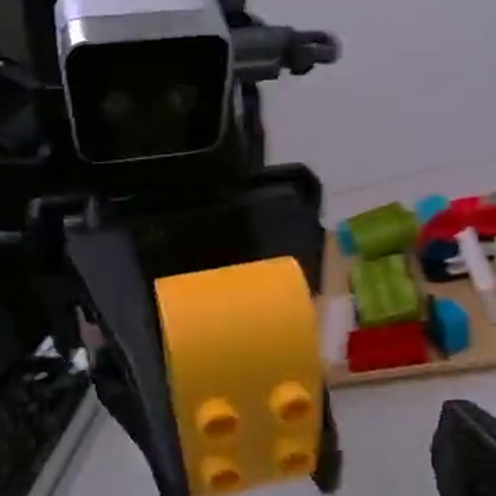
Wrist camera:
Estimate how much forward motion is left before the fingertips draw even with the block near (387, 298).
approximately 14.3 in
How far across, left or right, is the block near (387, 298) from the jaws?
right: 6.1 in
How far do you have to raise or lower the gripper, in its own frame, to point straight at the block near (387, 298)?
down: 8.0 in
